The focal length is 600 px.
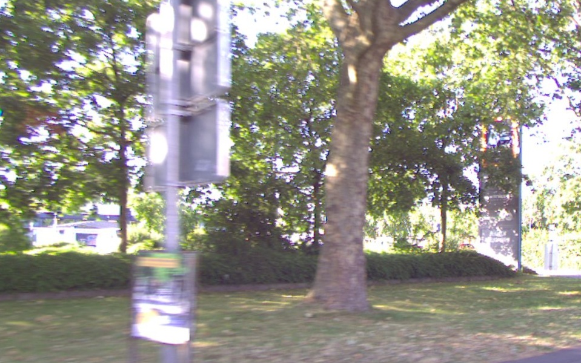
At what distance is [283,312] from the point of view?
10593 millimetres

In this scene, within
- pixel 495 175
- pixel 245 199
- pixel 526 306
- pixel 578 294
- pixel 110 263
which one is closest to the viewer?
pixel 526 306

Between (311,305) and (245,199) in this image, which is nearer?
(311,305)

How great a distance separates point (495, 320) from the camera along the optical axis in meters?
10.5

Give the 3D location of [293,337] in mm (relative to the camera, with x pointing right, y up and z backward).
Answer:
(46, -2074, -8168)

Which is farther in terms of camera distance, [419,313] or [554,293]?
[554,293]

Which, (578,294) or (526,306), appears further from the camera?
(578,294)

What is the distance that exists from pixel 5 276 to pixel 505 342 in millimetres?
11540

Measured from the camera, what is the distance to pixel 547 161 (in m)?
64.5

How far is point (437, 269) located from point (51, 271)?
556 inches

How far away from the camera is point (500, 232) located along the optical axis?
92.6ft

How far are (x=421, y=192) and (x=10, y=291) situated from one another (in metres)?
16.7

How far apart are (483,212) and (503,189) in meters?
1.26

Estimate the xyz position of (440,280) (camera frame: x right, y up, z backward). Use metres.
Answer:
(5.72, -3.59, -22.19)

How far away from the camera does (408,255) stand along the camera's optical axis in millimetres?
22567

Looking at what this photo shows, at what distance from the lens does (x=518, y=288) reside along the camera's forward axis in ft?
61.3

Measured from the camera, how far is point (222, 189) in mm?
22057

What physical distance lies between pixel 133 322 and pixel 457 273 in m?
19.6

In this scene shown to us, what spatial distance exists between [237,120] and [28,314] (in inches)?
485

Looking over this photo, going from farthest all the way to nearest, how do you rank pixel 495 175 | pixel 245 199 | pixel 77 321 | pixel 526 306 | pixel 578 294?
pixel 495 175 > pixel 245 199 > pixel 578 294 > pixel 526 306 > pixel 77 321

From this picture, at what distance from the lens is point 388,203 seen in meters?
25.8

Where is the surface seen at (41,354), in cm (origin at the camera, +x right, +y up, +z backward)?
(-298, -202, -736)

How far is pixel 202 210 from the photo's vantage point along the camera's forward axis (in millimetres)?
21928
